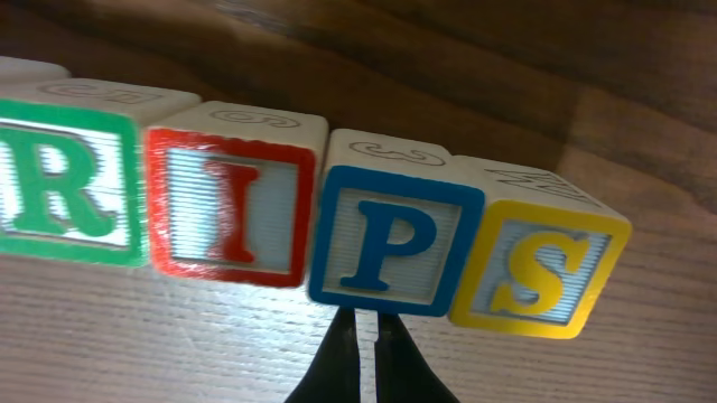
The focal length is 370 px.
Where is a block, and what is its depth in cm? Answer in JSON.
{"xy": [401, 211], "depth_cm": 6.6}
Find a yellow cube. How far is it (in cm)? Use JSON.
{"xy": [553, 235], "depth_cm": 6.9}
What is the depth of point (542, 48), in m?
0.08
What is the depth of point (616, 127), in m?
0.09
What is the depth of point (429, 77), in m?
0.09
